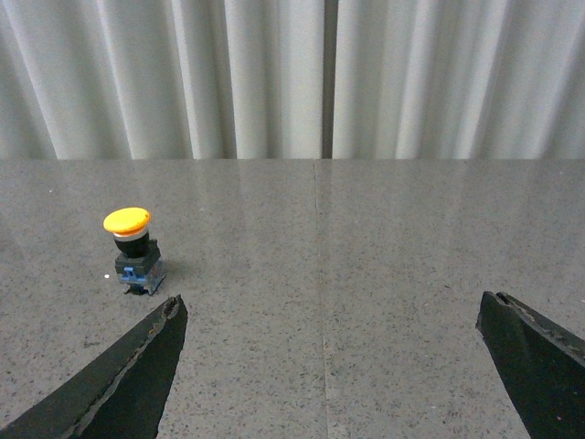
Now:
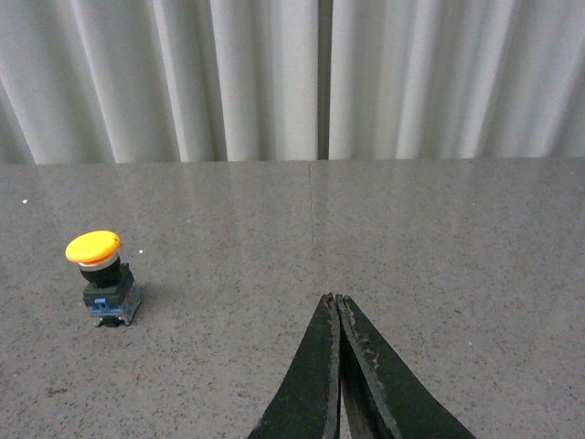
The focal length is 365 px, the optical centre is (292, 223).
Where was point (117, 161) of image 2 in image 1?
[134, 157]
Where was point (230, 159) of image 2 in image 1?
[240, 157]
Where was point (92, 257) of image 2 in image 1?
[126, 228]
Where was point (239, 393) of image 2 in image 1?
[251, 348]
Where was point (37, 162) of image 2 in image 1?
[59, 157]
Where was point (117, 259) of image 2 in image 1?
[146, 233]
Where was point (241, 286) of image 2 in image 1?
[252, 264]
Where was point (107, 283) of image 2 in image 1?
[136, 253]
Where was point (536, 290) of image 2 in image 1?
[519, 270]
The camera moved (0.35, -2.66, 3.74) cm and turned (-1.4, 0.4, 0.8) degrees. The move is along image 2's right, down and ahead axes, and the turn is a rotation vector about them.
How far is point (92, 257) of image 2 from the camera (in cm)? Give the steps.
Same point in image 1: (126, 228)
Lens distortion: small
Without the rotation = (126, 228) rotated by (1.4, -0.4, -0.8) degrees = (123, 221)
Shift in y = 221 - 257 = -36 px
Pixels from centre = 221 - 223 = -2 px
Depth = (focal length * move down - pixels from centre * move ahead) / shift = (365 * (-2.66) - (-2) * 3.74) / (-36) = (-970.9 - (-7.48)) / (-36) = -963.42 / (-36) = 26.8 cm
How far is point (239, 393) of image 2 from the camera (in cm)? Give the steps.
Same point in image 1: (251, 348)
Lens distortion: small
Without the rotation = (251, 348) rotated by (1.4, -0.4, -0.8) degrees = (250, 339)
Shift in y = 339 - 393 = -54 px
Pixels from centre = 339 - 223 = 116 px
Depth = (focal length * move down - pixels from centre * move ahead) / shift = (365 * (-2.66) - 116 * 3.74) / (-54) = (-970.9 - 433.84) / (-54) = -1404.74 / (-54) = 26.0 cm
